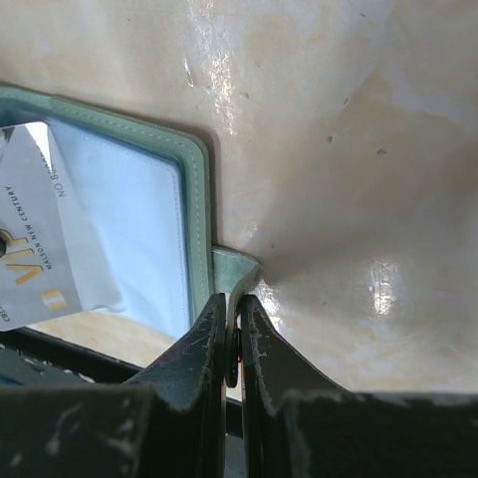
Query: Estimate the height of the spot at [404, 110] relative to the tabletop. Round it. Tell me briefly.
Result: It's 0 cm up.
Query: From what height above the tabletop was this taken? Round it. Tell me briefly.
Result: The camera is at 10 cm.
